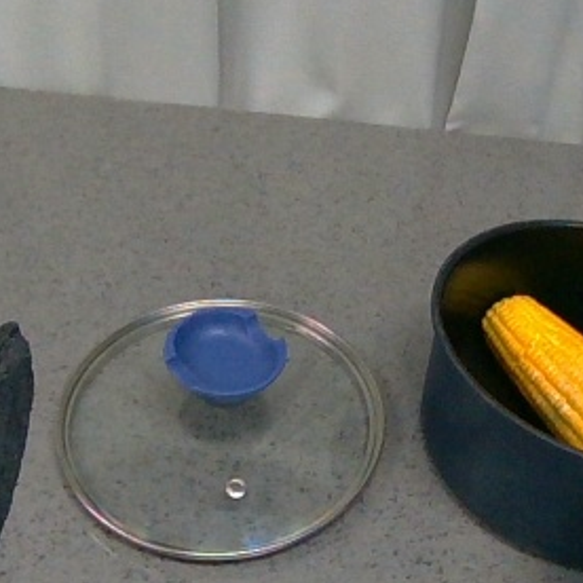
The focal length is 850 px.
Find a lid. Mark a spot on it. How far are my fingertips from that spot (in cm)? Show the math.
Where the fingertips would meet: at (384, 354), depth: about 10.2 cm
Lid: at (195, 478), depth: about 41.4 cm
Forward = object depth - fingertip depth = 41.4 - 10.2 = 31.2 cm
Right of the fingertips: about -6.1 cm
Down from the fingertips: about 11.8 cm
Distance = sqrt(forward^2 + right^2 + down^2) = sqrt(31.2^2 + (-6.1)^2 + 11.8^2) = 33.9 cm
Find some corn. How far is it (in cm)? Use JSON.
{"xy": [569, 379], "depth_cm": 40.5}
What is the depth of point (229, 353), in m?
0.43
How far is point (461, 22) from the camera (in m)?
0.68
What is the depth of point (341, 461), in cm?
42.8
